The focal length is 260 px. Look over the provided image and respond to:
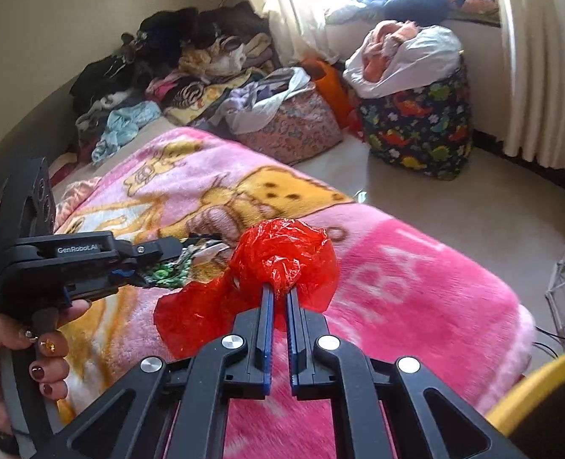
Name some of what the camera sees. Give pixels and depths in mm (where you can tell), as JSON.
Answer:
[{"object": "dinosaur-print bag", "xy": [421, 130], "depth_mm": 817}, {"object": "wrapper", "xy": [192, 262]}]

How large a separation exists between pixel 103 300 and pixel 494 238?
105.0 cm

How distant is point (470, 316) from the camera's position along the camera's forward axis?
15.3 centimetres

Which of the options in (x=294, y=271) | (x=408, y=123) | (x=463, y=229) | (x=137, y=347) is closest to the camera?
(x=294, y=271)

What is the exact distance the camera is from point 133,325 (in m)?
0.224

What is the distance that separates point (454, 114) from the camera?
734 mm

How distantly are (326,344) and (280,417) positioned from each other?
0.371 feet

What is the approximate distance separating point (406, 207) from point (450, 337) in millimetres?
854

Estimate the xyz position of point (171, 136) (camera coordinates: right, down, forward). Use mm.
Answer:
(-324, -272, 681)

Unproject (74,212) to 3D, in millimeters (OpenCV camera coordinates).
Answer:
(-596, -47, 569)

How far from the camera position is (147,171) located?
21.40 inches

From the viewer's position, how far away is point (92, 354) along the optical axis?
20.2 cm

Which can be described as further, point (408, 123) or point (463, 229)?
point (408, 123)

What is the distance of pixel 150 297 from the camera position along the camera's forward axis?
24.8 centimetres

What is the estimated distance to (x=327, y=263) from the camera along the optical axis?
0.136 metres

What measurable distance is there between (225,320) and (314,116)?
4.131 feet

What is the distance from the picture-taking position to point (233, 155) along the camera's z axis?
43.0 centimetres

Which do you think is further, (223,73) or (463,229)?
(223,73)
